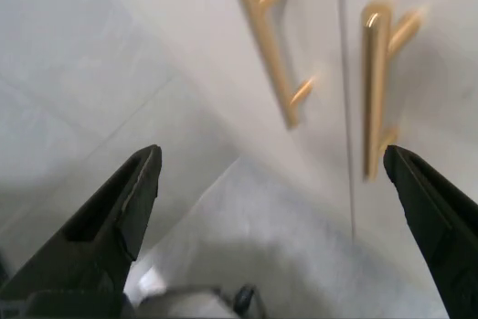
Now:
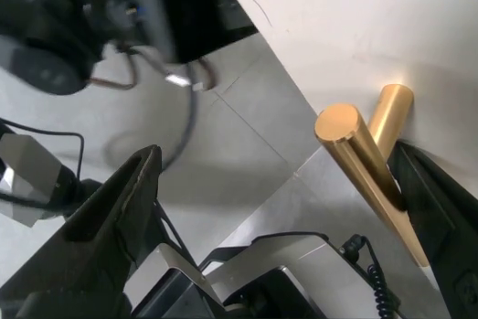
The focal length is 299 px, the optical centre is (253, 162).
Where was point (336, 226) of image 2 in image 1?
[233, 263]
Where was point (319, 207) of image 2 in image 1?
[216, 245]
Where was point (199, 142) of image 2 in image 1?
[79, 193]
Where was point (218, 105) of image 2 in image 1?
[100, 154]
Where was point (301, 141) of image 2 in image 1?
[195, 180]
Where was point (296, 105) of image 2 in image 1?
[188, 148]
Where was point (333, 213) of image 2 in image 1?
[229, 250]
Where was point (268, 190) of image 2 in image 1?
[163, 230]
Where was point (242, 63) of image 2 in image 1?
[126, 112]
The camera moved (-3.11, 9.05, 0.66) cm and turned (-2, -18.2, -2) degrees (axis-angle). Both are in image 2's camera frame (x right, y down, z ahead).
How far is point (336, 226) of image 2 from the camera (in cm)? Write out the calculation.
Same point in image 1: (233, 263)
Lens distortion: small
Corrected for the turn = (233, 263) rotated by (2, 18.2, 2) degrees = (326, 255)
Parallax in y = 255 − 226 = 29 px
Pixels from centre = 255 − 162 = 93 px
Depth = (focal length × move down − pixels from centre × move ahead) ÷ parallax = (299 × 9.05 − 93 × 0.66) ÷ 29 = (2705.95 − 61.38) ÷ 29 = 2644.57 ÷ 29 = 91.2 cm
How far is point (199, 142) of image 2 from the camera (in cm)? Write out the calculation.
Same point in image 1: (79, 193)
Lens distortion: small
Corrected for the turn = (79, 193) rotated by (2, 18.2, 2) degrees = (189, 176)
Parallax in y = 176 − 142 = 34 px
Pixels from centre = 176 − 162 = 14 px
Depth = (focal length × move down − pixels from centre × move ahead) ÷ parallax = (299 × 9.05 − 14 × 0.66) ÷ 34 = (2705.95 − 9.24) ÷ 34 = 2696.71 ÷ 34 = 79.3 cm
